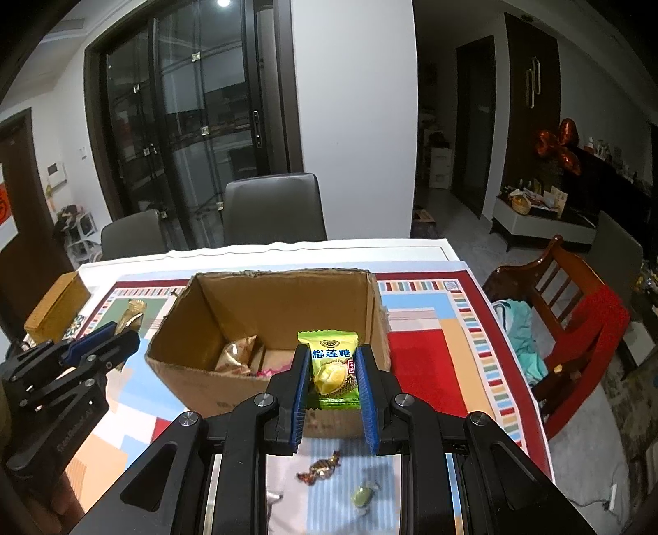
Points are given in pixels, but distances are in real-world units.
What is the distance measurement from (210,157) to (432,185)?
2.869 meters

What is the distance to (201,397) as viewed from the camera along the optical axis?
0.215 metres

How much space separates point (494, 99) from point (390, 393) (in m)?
2.840

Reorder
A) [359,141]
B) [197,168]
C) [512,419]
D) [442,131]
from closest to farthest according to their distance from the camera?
1. [512,419]
2. [359,141]
3. [197,168]
4. [442,131]

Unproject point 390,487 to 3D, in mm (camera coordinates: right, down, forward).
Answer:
(66, 233, 215)

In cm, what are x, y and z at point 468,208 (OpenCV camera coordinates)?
(163.8, -91.0, 266.0)

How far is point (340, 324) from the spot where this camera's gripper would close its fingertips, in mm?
213

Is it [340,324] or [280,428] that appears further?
[340,324]

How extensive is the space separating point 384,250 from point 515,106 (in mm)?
2193

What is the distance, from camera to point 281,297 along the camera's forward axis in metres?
0.317

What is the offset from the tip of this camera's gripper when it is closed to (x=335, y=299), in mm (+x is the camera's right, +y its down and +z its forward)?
(2, -17, 185)

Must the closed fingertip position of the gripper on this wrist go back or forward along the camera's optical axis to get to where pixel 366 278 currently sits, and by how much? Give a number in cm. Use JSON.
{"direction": "forward", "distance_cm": 16.4}

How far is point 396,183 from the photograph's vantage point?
1.257 metres

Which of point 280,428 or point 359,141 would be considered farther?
point 359,141

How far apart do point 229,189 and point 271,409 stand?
3.151 feet

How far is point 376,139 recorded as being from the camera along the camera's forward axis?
1115mm

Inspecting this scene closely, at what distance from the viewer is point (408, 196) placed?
1303 millimetres

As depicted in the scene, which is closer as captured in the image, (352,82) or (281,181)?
(281,181)

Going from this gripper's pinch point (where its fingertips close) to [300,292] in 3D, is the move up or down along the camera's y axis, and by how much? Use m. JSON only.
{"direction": "up", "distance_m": 0.025}

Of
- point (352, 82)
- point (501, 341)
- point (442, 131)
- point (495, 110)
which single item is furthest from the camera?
point (442, 131)

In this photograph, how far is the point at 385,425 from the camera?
0.218 feet

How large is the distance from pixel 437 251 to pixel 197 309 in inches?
21.22

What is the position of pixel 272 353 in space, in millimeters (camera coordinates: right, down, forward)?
(-93, 108, 374)

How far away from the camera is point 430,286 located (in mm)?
490

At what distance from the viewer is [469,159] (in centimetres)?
251.2

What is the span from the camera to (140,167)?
1.290m

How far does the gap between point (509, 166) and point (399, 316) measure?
2.285 metres
